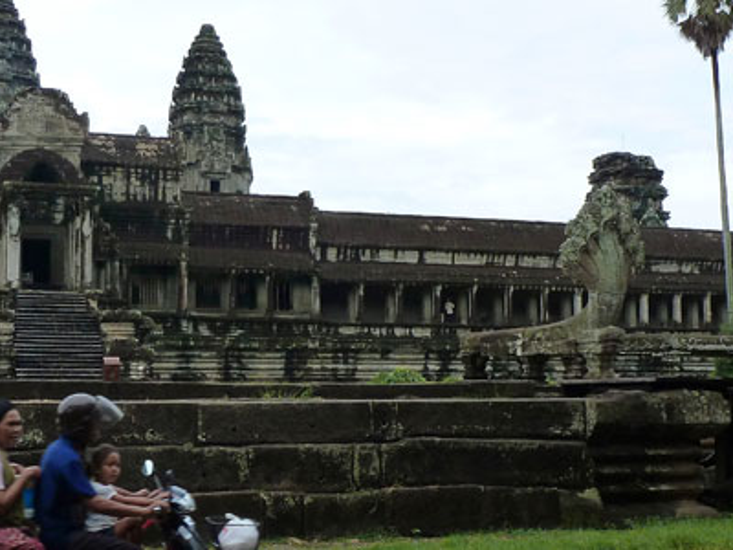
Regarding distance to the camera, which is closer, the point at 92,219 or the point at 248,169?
the point at 92,219

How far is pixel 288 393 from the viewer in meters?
13.4

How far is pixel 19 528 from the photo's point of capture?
18.8 ft

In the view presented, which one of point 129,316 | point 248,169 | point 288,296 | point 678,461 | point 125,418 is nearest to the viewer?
point 125,418

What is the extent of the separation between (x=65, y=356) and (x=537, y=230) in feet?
77.2

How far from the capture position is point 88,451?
7.00m

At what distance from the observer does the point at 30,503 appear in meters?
5.74

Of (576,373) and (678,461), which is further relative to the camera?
(576,373)

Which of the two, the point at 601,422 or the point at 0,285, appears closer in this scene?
the point at 601,422

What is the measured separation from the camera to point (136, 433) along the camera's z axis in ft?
25.4

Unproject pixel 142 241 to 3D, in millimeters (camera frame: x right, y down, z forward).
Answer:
(-7598, -1149, 39821)

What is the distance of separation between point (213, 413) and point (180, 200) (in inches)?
1310

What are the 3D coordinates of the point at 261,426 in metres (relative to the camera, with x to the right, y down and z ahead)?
(-0.71, 1.03, 8.03)

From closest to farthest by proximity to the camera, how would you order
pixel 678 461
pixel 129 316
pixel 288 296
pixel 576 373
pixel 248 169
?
1. pixel 678 461
2. pixel 576 373
3. pixel 129 316
4. pixel 288 296
5. pixel 248 169

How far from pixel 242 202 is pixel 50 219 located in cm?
830

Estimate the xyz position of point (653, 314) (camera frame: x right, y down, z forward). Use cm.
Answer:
(1167, 161, 4955)

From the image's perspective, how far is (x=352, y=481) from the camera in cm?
813

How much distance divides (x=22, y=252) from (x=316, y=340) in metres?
10.00

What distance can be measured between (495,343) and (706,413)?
412 inches

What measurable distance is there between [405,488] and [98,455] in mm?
2773

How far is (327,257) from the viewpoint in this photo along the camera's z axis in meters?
43.2

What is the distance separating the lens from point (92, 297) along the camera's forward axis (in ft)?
110

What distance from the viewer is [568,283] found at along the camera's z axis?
46216 millimetres
